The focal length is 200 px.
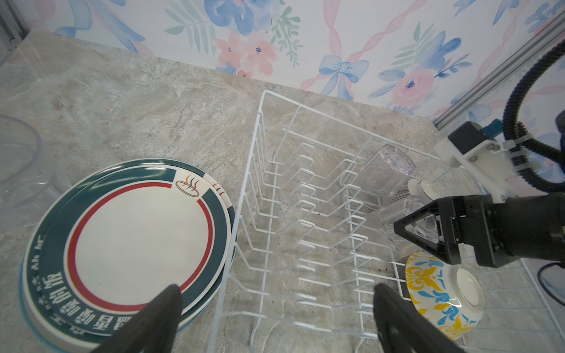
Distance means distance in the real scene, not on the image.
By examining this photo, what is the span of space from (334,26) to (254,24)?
188 millimetres

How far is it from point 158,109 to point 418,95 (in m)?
0.78

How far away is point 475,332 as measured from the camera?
354mm

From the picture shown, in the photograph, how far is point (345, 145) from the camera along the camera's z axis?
501 mm

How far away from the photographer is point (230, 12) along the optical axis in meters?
0.41

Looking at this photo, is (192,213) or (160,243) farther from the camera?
(192,213)

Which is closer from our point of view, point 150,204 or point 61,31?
point 150,204

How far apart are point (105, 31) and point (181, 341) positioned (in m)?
0.55

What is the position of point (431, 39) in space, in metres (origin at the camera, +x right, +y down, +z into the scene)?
(0.408, -0.352, 0.524)

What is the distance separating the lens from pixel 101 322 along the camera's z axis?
181 mm

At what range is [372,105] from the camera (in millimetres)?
673

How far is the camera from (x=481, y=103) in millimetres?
674

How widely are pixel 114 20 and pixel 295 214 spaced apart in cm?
50.1

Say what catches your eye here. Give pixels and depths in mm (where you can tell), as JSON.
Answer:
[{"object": "upturned yellow-blue floral bowl", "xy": [443, 293], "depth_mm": 288}, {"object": "upturned clear glass cup", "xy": [423, 224]}, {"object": "clear round dish", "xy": [18, 171]}]

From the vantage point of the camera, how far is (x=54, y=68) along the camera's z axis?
1.110 ft

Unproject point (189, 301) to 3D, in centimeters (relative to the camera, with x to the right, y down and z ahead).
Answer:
(-9.4, 12.0, 21.0)

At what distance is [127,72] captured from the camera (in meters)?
0.39
